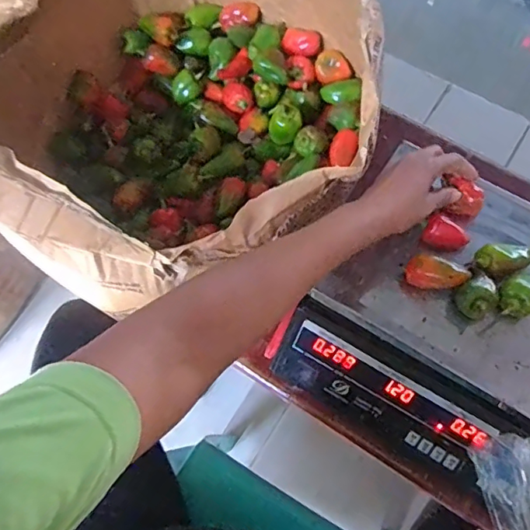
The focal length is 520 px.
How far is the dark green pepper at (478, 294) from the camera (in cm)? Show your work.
Edge pixels: (459, 314), (494, 282)
Actual span ≈ 5.0 cm
Span in the image = √((494 − 459)² + (314 − 282)²) = 47 px
Distance from the camera = focal length × actual span / span in the image = 520 × 5.0 / 47 = 55.3 cm
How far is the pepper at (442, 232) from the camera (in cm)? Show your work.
Edge pixels: (427, 221), (464, 247)
Actual span ≈ 5.0 cm
Span in the image = √((464 − 427)² + (247 − 221)²) = 45 px
Distance from the camera = focal length × actual span / span in the image = 520 × 5.0 / 45 = 57.8 cm
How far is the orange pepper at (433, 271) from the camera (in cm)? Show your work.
Edge pixels: (405, 266), (466, 281)
Actual span ≈ 6.8 cm
Span in the image = √((466 − 405)² + (281 − 266)²) = 63 px
Distance from the camera = focal length × actual span / span in the image = 520 × 6.8 / 63 = 56.1 cm
